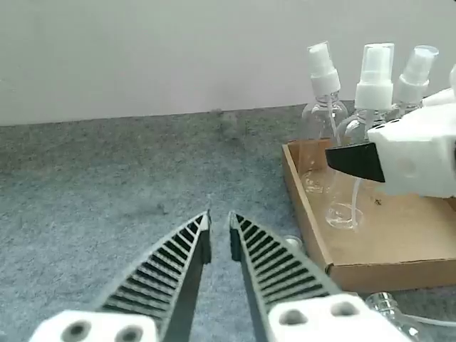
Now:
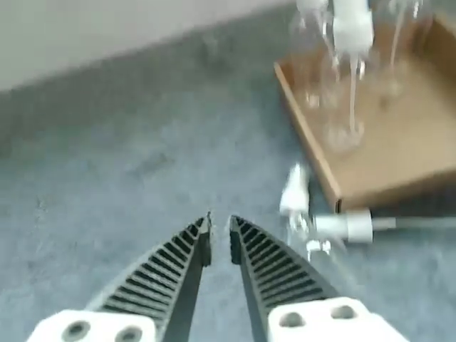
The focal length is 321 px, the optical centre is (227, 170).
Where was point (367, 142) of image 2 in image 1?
[363, 231]
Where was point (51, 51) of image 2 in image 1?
[86, 103]
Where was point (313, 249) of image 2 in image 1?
hidden
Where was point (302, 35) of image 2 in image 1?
[313, 119]
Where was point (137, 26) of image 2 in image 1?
[168, 100]
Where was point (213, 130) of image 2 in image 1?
[214, 193]
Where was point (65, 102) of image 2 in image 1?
[81, 146]
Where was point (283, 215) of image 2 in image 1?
hidden
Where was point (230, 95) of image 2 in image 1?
[237, 167]
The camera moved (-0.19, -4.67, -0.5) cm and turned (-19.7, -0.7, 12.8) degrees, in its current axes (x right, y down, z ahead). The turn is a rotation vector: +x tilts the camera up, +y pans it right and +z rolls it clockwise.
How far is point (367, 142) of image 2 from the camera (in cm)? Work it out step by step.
Same point in image 1: (363, 231)
Lens distortion: small
With the camera's turn undone = (363, 231) rotated by (19.7, 0.7, -12.8) degrees = (367, 88)
Shift in y = 88 - 142 = -54 px
Pixels from centre = 88 - 170 = -82 px
Depth = (focal length * move down - pixels from centre * move ahead) / shift = (321 * (-4.67) - (-82) * (-0.5)) / (-54) = (-1499.07 - 41) / (-54) = -1540.07 / (-54) = 28.5 cm
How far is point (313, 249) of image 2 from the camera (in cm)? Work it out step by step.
Same point in image 1: hidden, so can't triangulate
Depth by eye: about 24.7 cm
